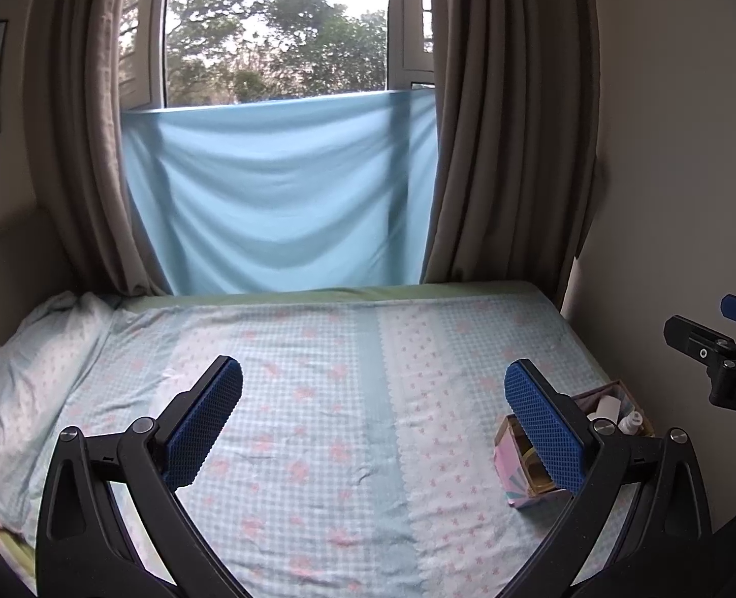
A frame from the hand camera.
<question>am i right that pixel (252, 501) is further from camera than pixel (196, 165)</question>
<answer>No.</answer>
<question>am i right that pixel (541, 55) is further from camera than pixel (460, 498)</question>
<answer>Yes.</answer>
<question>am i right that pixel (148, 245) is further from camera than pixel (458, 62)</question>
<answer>Yes.</answer>
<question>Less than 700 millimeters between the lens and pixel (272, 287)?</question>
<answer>No.</answer>
